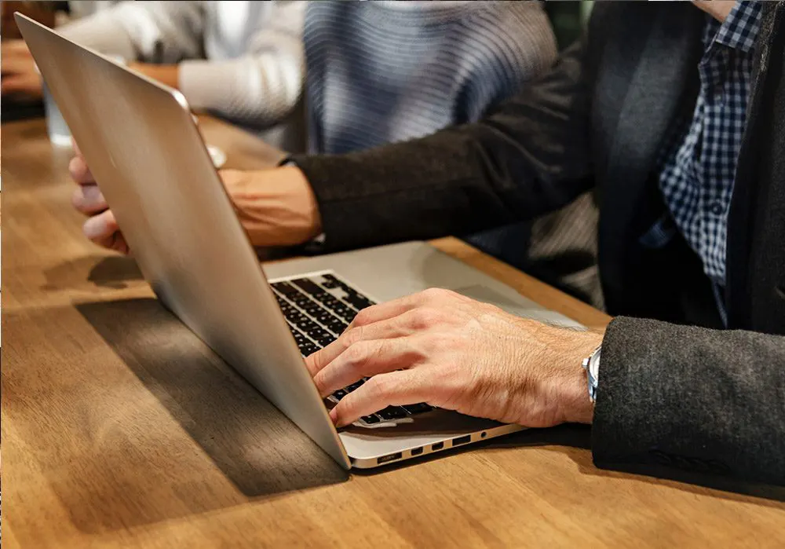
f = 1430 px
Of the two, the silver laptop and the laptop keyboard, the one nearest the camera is the silver laptop.
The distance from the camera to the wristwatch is 78.3 cm.
